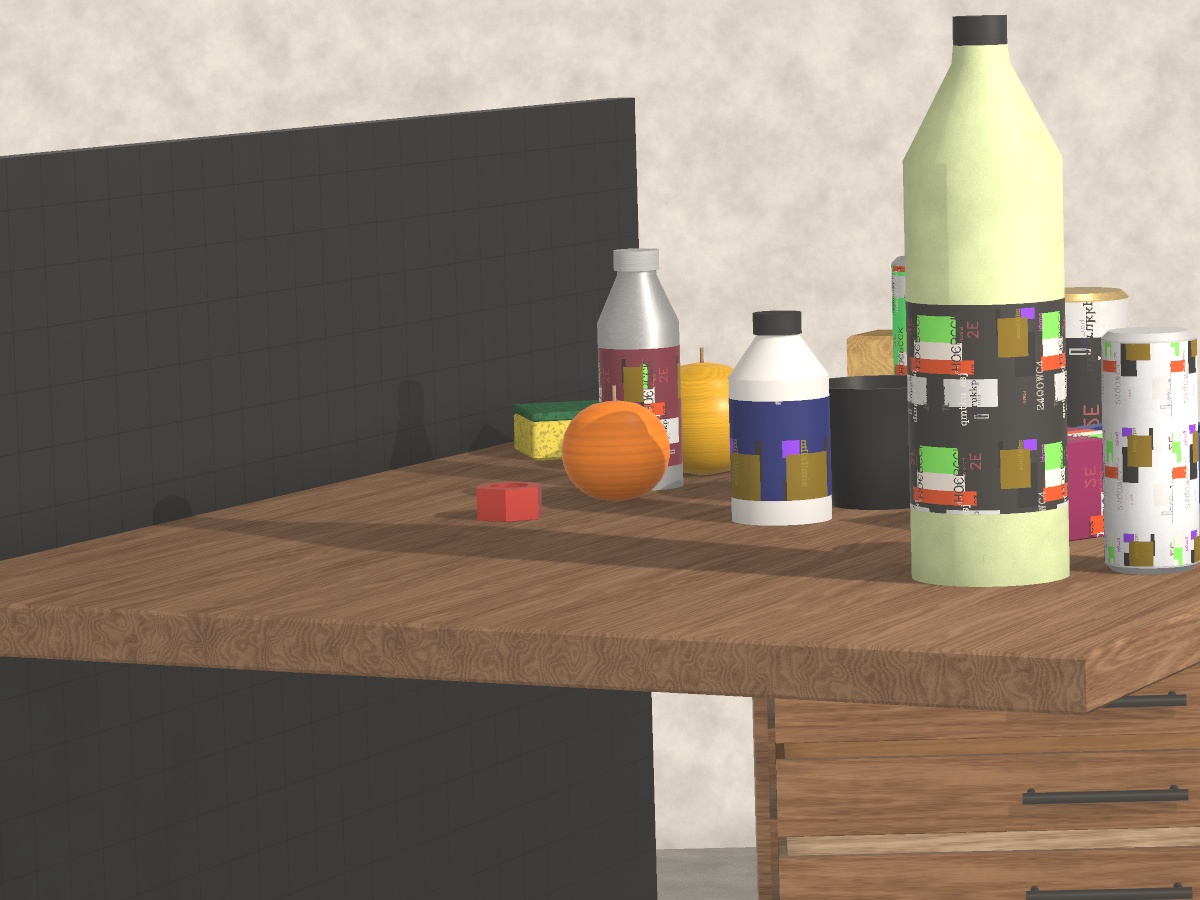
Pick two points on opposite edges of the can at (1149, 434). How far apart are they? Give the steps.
Physical span ≈ 13.6 cm
Edges: (1148, 327), (1152, 573)
Span in pixels = sqrt((1152 - 1148)^2 + (573 - 327)^2) = 246 px
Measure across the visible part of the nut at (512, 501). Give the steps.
Physical span ≈ 4.0 cm
Edges: (477, 501), (541, 501)
Span in pixels = 541 - 477 = 64 px
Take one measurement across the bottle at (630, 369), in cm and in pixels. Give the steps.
Physical span ≈ 5.3 cm
Edges: (598, 370), (679, 368)
Span in pixels = sqrt((679 - 598)^2 + (370 - 368)^2) = 81 px
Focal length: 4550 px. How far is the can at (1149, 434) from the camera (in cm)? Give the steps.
Distance from the camera = focal length * physical span / span in pixels = 4550 * 13.6 / 246 = 251.5 cm
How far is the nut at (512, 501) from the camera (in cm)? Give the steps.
Distance from the camera = focal length * physical span / span in pixels = 4550 * 4.0 / 64 = 284.4 cm
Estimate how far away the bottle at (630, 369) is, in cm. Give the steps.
Distance from the camera = focal length * physical span / span in pixels = 4550 * 5.3 / 81 = 297.7 cm
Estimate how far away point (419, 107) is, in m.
5.560
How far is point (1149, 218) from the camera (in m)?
5.556
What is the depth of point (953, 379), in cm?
248.7
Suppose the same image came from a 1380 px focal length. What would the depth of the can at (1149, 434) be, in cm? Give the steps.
Distance from the camera = focal length * physical span / span in pixels = 1380 * 13.6 / 246 = 76.3 cm
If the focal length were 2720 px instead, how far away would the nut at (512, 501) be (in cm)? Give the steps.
Distance from the camera = focal length * physical span / span in pixels = 2720 * 4.0 / 64 = 170.0 cm
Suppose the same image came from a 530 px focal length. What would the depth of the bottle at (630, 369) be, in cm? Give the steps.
Distance from the camera = focal length * physical span / span in pixels = 530 * 5.3 / 81 = 34.7 cm
